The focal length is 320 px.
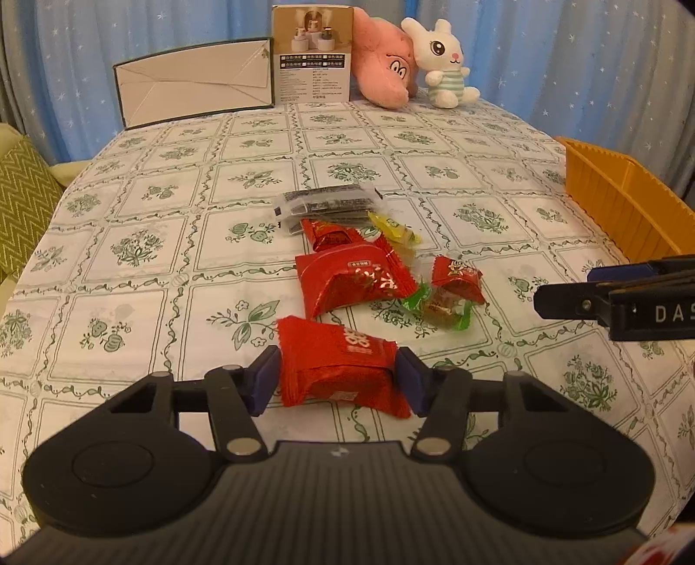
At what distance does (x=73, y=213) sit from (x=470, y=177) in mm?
445

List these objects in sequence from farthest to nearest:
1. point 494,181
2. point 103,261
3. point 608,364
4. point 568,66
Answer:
point 568,66 > point 494,181 > point 103,261 > point 608,364

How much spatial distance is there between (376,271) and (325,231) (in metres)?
0.053

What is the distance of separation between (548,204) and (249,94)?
467 millimetres

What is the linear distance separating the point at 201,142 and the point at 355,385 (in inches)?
14.64

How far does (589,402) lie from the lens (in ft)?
0.482

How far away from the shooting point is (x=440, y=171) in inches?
13.30

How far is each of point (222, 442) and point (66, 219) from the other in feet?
1.128

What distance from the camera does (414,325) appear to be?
0.626 ft

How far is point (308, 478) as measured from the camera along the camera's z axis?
51mm

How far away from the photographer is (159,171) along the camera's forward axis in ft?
1.039

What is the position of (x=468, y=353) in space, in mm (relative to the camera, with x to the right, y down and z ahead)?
(76, 46, 177)

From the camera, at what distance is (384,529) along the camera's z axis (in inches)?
1.55

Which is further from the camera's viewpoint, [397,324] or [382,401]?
[397,324]

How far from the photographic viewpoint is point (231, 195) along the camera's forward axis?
28.4cm

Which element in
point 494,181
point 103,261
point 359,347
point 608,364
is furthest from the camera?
point 494,181

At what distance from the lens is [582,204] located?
0.311 metres

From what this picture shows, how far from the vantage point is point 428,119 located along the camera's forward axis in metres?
0.464

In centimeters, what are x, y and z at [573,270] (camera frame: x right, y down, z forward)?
(20.6, -0.4, 23.2)

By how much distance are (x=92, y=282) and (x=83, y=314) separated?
0.102 ft

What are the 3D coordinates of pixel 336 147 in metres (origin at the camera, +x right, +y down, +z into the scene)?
(-0.003, -0.149, 0.360)

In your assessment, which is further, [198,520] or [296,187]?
[296,187]
